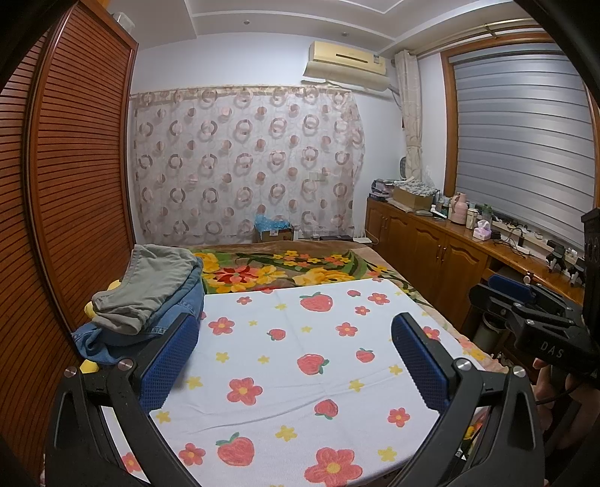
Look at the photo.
estimated 3D distance, the spot at x=306, y=141 to the white strawberry-print cloth at x=300, y=355: 2.11 meters.
excess range of the spot at x=341, y=120 relative to the pants at x=149, y=295: 1.75 meters.
nearer to lens (the spot at x=307, y=199 / the white strawberry-print cloth at x=300, y=355): The white strawberry-print cloth at x=300, y=355.
the spot at x=359, y=231 depth value: 2.52 meters.
measured depth of the spot at x=209, y=86: 1.65 meters.
estimated 3D distance, the spot at x=341, y=120 to the pants at x=149, y=295: 2.35 meters.
